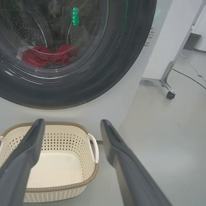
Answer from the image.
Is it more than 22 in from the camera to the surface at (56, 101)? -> No
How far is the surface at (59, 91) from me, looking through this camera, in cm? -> Approximately 37.8 cm.
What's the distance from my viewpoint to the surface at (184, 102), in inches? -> Somewhere near 46.3 in.
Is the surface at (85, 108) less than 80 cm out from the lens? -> Yes
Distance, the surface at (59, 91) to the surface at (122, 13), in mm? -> Looks like 235 mm.
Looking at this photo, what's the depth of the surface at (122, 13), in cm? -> Estimated at 31.6 cm.
